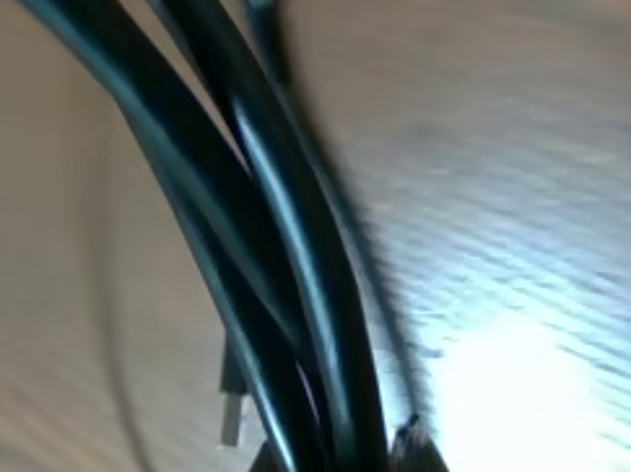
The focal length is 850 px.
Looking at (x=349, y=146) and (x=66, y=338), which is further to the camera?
(x=66, y=338)

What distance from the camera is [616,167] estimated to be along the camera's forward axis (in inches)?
6.90

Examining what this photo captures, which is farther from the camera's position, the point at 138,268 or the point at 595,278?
the point at 138,268

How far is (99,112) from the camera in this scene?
0.245 m

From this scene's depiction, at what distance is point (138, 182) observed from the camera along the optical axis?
0.242 m

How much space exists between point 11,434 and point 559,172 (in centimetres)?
20.7

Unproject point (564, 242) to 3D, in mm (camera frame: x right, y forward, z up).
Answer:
(55, 184, -1)

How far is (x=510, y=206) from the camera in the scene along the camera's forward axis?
0.188 m

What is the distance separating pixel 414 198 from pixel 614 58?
0.055 m

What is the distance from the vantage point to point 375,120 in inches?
7.93

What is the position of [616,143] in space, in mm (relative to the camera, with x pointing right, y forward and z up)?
(63, 174, 19)

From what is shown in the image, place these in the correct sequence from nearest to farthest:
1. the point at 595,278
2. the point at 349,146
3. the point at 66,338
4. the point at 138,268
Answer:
the point at 595,278 → the point at 349,146 → the point at 138,268 → the point at 66,338

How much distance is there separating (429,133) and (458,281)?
35mm

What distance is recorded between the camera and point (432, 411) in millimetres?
207

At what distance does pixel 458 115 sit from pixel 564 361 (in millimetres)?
60

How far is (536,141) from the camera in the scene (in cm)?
18.3

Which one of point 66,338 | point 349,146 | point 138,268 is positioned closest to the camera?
point 349,146

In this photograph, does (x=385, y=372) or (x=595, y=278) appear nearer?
(x=595, y=278)

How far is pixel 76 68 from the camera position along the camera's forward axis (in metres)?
0.247

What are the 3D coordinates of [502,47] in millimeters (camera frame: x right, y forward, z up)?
(41, 183, 41)

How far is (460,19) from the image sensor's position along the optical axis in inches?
7.35

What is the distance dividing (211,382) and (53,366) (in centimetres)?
6.3
